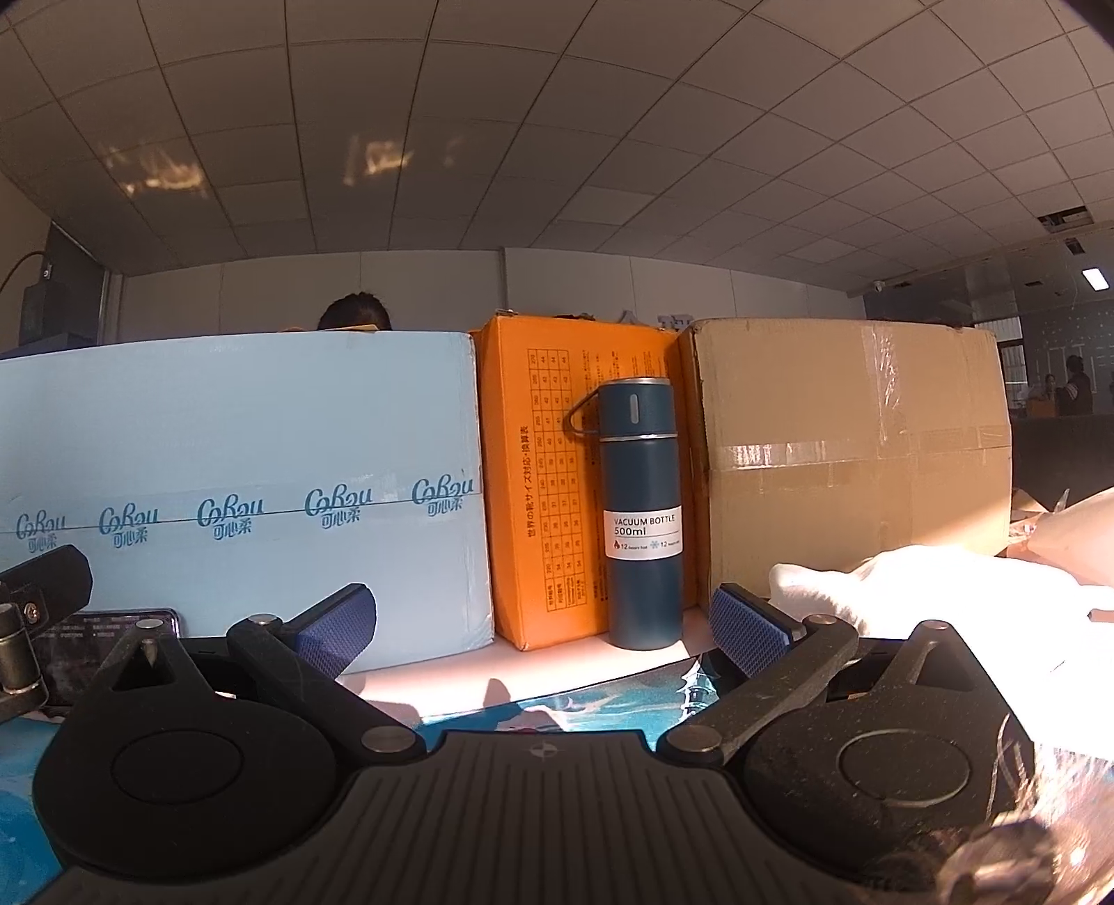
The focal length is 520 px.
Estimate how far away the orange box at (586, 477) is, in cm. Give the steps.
Real size ~ 27.8 cm
Edges: (576, 320), (597, 632)
Size in pixels = sqrt((597 - 576)**2 + (632 - 320)**2) = 313 px
Depth = focal length * real size / size in pixels = 520 * 27.8 / 313 = 46.2 cm
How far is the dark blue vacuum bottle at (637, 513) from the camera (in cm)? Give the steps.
Real size ~ 6.2 cm
Edges: (603, 515), (681, 512)
Size in pixels = sqrt((681 - 603)**2 + (515 - 512)**2) = 78 px
Depth = focal length * real size / size in pixels = 520 * 6.2 / 78 = 41.3 cm
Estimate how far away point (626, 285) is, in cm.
433.0
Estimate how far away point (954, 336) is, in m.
0.43
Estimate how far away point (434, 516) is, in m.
0.41
